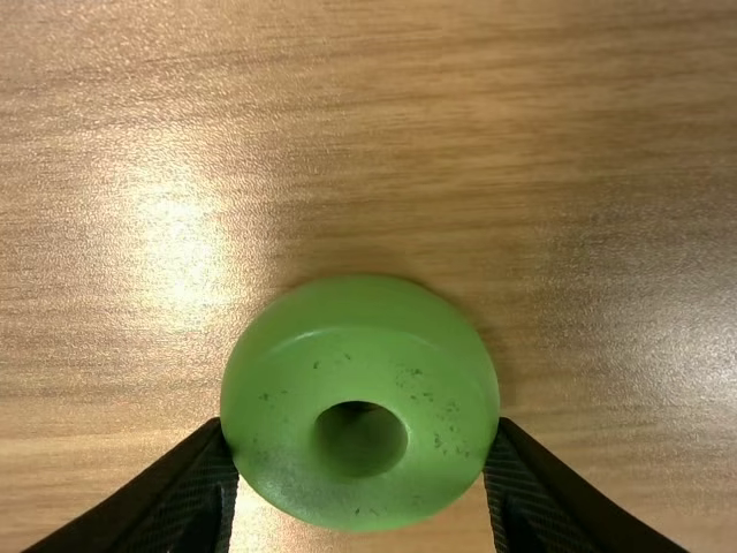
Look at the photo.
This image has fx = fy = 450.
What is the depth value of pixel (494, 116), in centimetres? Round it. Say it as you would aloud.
Eight centimetres.

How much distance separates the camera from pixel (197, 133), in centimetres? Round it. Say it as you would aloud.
Eight centimetres.

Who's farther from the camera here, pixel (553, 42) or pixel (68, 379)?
Pixel (68, 379).

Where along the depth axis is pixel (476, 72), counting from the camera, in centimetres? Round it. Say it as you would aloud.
Seven centimetres.

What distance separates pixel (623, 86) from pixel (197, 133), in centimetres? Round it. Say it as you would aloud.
Seven centimetres.

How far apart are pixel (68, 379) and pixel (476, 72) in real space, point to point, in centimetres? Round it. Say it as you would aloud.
Eleven centimetres.

